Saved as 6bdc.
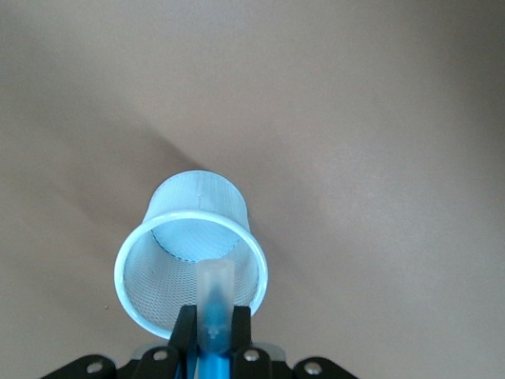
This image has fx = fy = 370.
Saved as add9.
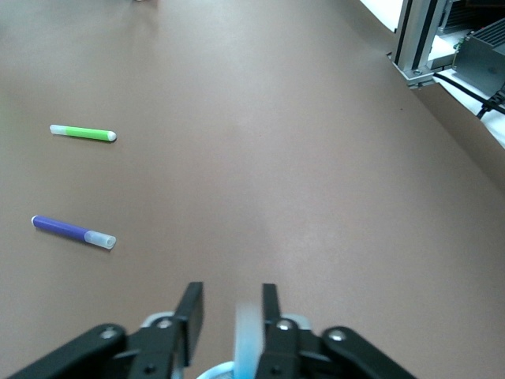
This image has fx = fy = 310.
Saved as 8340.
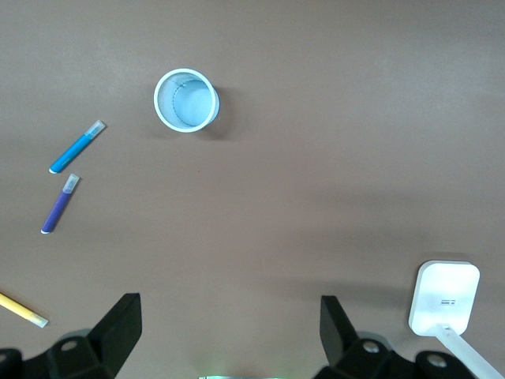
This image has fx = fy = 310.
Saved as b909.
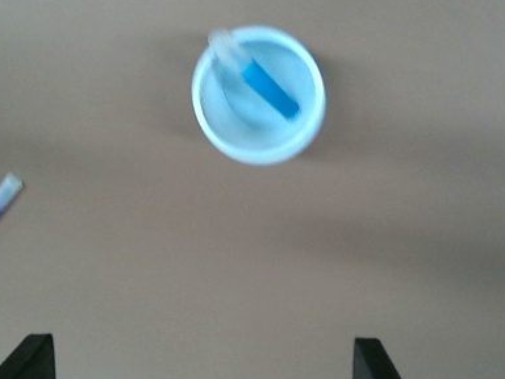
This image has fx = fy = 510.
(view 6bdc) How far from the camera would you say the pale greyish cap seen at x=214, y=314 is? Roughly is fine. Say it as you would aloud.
one hundred forty-six millimetres

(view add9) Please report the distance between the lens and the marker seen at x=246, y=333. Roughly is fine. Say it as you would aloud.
two hundred eighty-seven millimetres

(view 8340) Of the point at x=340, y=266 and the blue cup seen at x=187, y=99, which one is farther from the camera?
the point at x=340, y=266

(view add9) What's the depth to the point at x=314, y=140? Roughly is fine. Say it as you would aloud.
four hundred fourteen millimetres

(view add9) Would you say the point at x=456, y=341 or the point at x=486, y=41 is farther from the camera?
the point at x=486, y=41

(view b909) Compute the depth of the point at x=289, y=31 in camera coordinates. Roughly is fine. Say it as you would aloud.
four hundred twenty-two millimetres

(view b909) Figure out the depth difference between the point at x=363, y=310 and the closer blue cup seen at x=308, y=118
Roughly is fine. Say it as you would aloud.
one hundred twenty millimetres

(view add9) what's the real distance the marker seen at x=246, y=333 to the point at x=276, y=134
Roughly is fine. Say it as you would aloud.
two hundred sixty-one millimetres

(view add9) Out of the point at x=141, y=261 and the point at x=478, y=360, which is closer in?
the point at x=478, y=360

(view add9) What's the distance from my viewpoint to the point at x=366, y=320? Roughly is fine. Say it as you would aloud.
two hundred seventy-seven millimetres

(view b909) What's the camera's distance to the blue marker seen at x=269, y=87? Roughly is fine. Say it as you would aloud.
three hundred sixty-three millimetres

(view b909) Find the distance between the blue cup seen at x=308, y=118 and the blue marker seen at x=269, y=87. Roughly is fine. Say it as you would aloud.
thirty-eight millimetres

